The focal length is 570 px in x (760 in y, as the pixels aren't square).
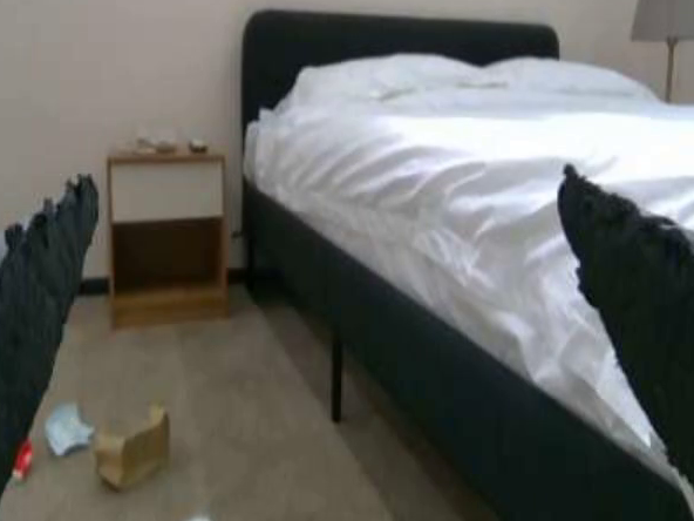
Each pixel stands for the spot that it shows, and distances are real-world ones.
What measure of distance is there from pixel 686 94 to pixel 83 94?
9.487 feet

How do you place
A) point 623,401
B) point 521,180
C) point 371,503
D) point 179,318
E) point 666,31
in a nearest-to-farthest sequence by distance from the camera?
point 623,401 < point 521,180 < point 371,503 < point 179,318 < point 666,31

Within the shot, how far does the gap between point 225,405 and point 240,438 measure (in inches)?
5.68

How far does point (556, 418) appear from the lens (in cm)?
73.3

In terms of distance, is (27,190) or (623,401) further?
(27,190)

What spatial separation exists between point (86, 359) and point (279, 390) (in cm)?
59.3

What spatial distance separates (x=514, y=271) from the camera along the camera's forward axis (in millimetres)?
733

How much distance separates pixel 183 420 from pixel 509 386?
85.6cm

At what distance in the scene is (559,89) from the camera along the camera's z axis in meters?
2.154

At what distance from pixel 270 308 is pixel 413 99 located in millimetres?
756

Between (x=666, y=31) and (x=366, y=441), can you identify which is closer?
(x=366, y=441)

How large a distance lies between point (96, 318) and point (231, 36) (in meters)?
0.940

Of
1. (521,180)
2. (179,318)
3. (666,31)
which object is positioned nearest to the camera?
(521,180)

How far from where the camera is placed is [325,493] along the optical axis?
1.177 meters

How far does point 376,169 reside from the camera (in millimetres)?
1078

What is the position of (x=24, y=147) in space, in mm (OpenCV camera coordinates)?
(-1173, -307, 1937)

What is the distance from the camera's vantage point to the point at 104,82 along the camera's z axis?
2004 mm

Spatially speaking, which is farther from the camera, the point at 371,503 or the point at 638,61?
the point at 638,61

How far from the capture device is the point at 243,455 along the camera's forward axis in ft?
4.162

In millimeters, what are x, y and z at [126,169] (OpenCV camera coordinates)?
(-710, -220, 1754)

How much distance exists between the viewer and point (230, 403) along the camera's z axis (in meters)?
1.473

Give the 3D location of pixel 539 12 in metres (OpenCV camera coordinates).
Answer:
(0.880, -0.863, 2.666)

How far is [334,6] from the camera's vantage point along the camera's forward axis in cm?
228.9
